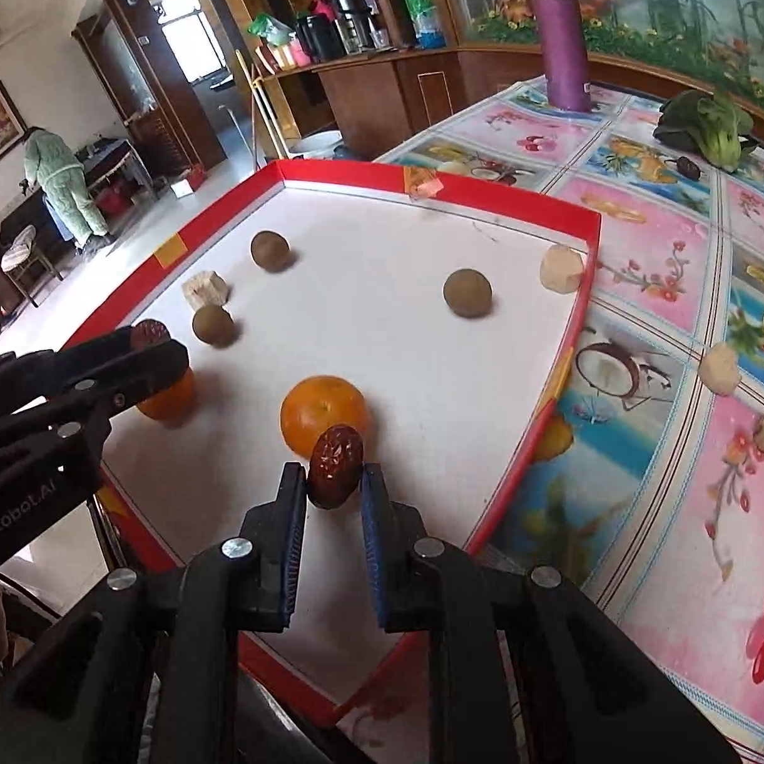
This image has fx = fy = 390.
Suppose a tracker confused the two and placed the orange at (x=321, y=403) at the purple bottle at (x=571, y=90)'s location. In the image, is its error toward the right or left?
right
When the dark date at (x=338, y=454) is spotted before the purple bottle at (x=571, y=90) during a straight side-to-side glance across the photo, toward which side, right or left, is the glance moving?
right
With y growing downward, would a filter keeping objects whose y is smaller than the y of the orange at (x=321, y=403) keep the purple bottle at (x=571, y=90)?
yes
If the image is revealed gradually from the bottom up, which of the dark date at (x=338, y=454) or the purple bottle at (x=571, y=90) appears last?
the purple bottle
